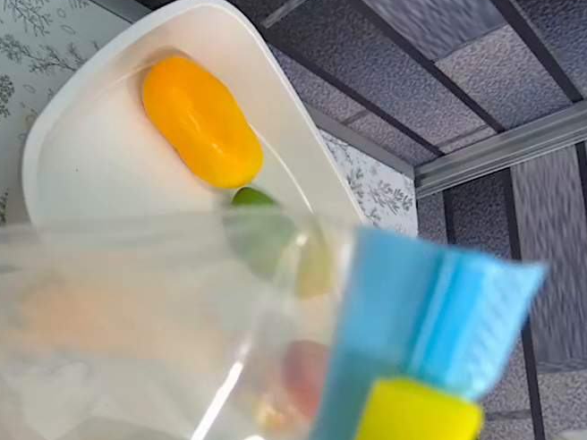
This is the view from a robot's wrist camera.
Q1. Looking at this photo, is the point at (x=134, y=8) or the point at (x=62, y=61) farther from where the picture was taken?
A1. The point at (x=134, y=8)

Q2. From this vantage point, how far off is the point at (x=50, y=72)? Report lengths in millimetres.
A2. 438 mm

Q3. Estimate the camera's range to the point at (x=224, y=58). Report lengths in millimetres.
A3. 501 mm

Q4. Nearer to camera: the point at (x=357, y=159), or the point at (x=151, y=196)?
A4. The point at (x=151, y=196)

